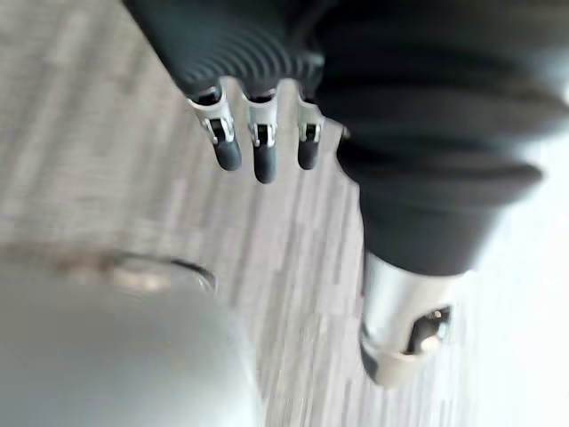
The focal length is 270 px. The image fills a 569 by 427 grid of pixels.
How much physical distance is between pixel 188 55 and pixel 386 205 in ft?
0.220

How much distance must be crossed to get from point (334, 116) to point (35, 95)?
2.106 feet

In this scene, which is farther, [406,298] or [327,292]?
[327,292]

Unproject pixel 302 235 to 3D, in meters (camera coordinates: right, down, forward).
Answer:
(0.032, 0.044, 0.785)

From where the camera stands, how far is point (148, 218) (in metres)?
0.552

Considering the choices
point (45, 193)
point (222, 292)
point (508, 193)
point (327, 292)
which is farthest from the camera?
point (327, 292)

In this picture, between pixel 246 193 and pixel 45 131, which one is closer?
pixel 45 131

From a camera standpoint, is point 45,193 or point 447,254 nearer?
point 447,254

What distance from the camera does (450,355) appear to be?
1.175 metres

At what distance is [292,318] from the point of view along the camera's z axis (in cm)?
75.0

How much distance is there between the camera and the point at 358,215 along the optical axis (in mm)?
912

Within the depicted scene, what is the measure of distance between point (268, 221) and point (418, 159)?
67.3 cm

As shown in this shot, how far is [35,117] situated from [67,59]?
127 millimetres

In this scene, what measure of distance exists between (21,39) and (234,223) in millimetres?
507

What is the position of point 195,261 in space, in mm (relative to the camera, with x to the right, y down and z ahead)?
(-216, 93, 599)

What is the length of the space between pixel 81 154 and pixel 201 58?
0.565 meters

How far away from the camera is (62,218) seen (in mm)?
475

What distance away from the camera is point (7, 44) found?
0.447m

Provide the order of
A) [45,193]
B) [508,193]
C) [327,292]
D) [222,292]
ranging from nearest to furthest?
1. [508,193]
2. [45,193]
3. [222,292]
4. [327,292]

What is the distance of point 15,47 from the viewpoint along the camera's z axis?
1.486 ft

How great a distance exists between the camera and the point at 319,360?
0.795m

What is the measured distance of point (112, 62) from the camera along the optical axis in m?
0.536

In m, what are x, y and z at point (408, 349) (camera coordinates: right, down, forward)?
(0.034, 0.038, 0.078)
